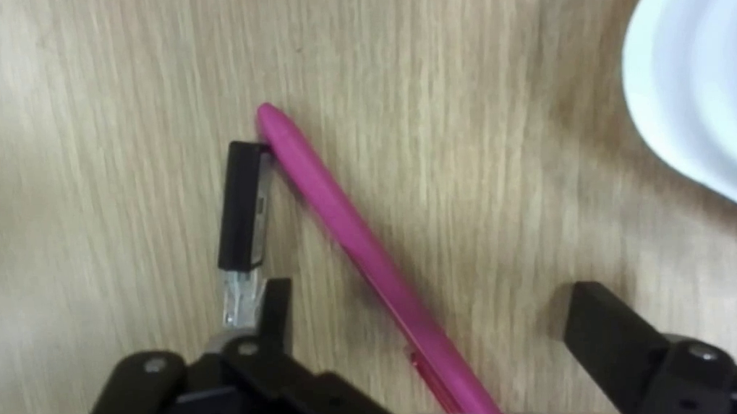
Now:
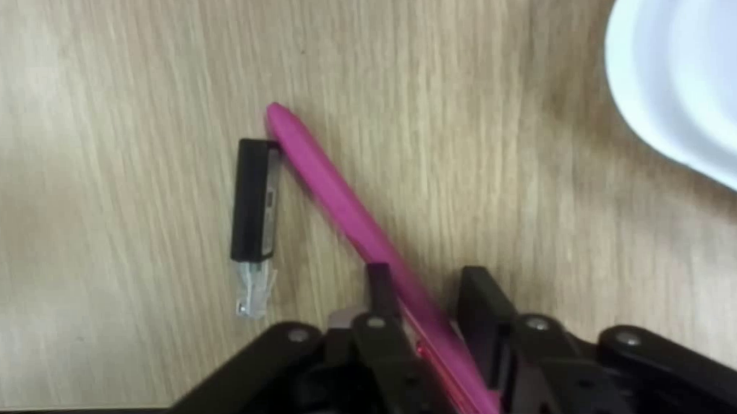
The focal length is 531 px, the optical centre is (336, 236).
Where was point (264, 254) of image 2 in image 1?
[253, 263]
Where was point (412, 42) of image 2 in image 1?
[414, 43]
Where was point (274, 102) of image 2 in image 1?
[266, 103]
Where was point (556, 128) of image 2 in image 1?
[563, 138]
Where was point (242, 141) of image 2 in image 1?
[232, 144]
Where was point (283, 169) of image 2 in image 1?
[275, 174]
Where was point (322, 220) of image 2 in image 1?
[315, 228]
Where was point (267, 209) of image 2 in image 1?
[257, 216]
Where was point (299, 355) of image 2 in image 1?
on the gripper
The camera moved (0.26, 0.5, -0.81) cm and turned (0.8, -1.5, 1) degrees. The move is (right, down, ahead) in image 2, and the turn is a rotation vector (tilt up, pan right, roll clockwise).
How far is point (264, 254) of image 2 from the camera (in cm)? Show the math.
In image 1: (253, 263)
Lens distortion: small
Corrected for the turn = (253, 263) rotated by (-0.8, 1.5, -1) degrees = (268, 272)
Parallax in y = 272 − 254 = 18 px
Pixels from centre = 272 − 236 = 36 px
Depth = (focal length × move down − pixels from centre × move ahead) ÷ parallax = (531 × 0.5 − 36 × (-0.81)) ÷ 18 = (265.5 − (-29.16)) ÷ 18 = 294.66 ÷ 18 = 16.4 cm
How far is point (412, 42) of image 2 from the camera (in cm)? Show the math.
In image 1: (414, 43)
Lens distortion: small
Corrected for the turn = (414, 43) rotated by (-0.8, 1.5, -1) degrees = (425, 49)
Parallax in x = 425 − 412 = 13 px
Pixels from centre = 425 − 336 = 89 px
Depth = (focal length × move right − pixels from centre × move ahead) ÷ parallax = (531 × 0.26 − 89 × (-0.81)) ÷ 13 = (138.06 − (-72.09)) ÷ 13 = 210.15 ÷ 13 = 16.2 cm
